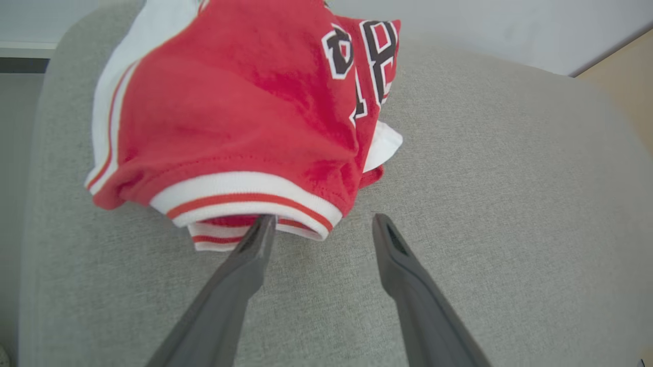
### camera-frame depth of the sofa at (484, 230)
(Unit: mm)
184 millimeters.

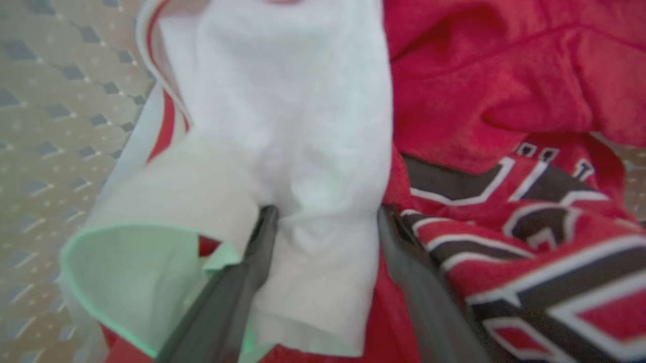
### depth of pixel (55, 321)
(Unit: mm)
97 millimeters.

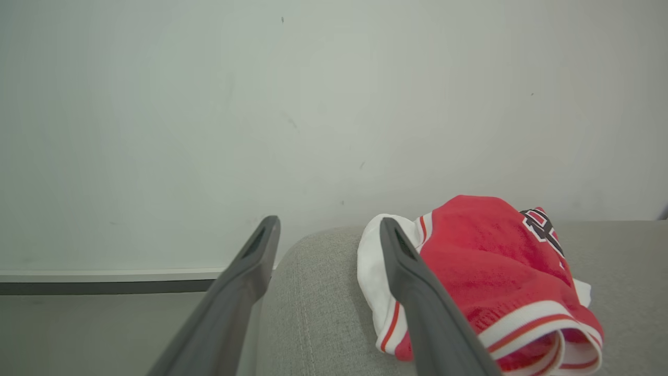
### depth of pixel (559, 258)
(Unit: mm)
184 millimeters.

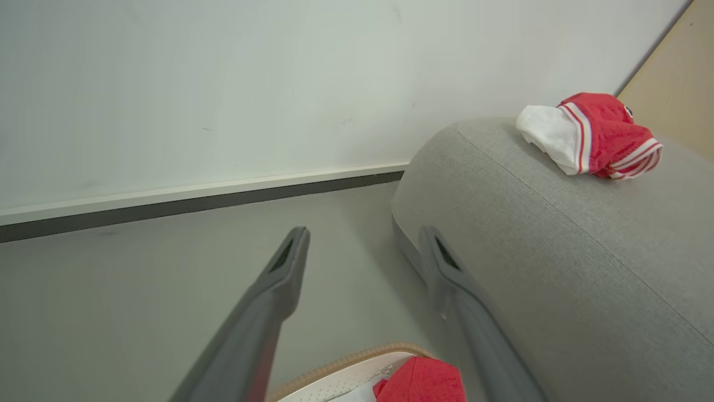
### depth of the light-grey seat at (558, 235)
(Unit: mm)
342 millimeters.

